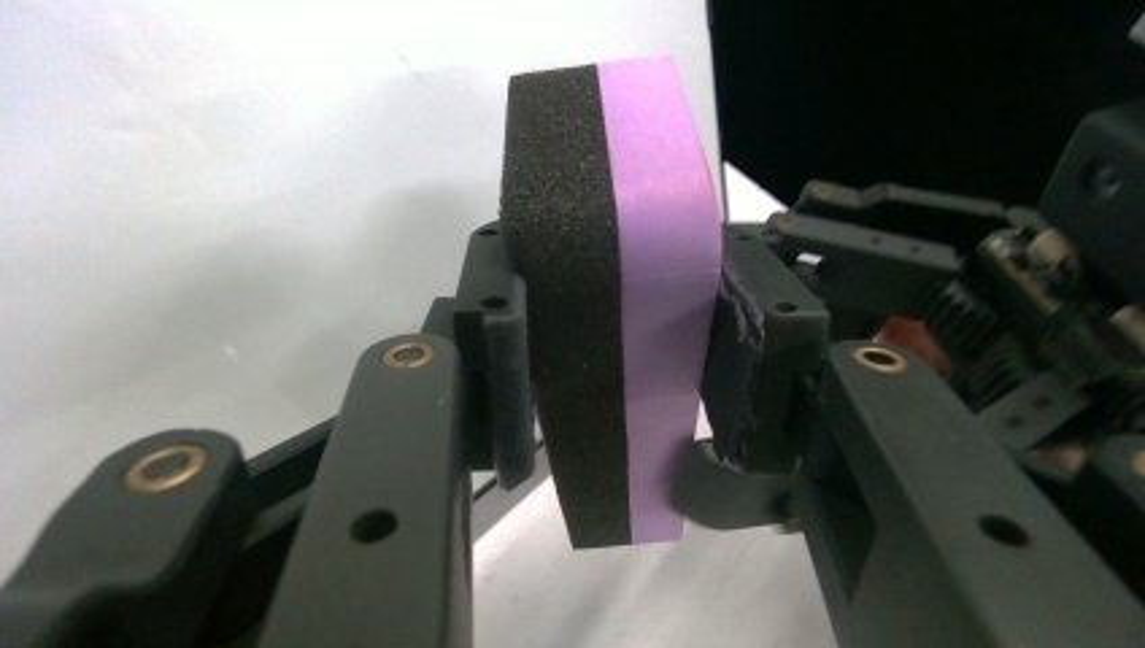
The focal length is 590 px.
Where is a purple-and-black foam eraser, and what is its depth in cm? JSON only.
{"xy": [608, 203], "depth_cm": 9.1}
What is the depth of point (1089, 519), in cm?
6.3
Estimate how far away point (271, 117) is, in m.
0.134
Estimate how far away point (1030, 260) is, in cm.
13.9
